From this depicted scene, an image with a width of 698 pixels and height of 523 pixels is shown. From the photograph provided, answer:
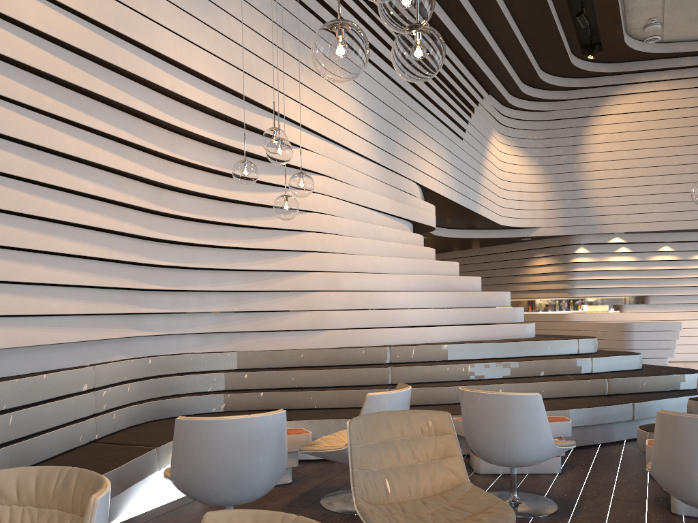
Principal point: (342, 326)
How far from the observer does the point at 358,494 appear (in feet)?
8.57

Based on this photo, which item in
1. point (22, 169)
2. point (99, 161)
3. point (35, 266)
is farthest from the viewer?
point (99, 161)

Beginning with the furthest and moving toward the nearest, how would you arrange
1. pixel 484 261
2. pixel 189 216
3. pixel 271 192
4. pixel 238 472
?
pixel 484 261 → pixel 271 192 → pixel 189 216 → pixel 238 472

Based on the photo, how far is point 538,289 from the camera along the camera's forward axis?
13.5 metres

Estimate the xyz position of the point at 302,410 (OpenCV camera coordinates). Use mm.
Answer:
(-345, 747, 5308)

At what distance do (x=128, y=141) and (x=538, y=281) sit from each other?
11.2m

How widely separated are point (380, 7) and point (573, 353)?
5368mm

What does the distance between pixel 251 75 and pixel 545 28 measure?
7141mm

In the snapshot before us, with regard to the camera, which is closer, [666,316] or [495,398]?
[495,398]

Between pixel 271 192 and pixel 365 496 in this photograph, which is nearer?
pixel 365 496

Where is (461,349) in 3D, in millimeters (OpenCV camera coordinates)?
(1184, 223, 5941)

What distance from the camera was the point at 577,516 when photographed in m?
3.60

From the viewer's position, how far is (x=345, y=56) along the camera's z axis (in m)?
1.66

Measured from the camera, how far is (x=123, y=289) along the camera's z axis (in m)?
4.57

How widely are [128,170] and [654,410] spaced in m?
4.96

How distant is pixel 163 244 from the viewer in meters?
4.55

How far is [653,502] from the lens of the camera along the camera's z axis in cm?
384

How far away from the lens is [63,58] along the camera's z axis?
322cm

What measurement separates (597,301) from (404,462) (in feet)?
38.6

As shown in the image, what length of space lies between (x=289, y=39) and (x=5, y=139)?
2.80m

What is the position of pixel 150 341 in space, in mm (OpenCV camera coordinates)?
(-1566, 124, 4928)

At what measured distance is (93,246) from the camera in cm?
381

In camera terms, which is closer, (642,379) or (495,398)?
(495,398)
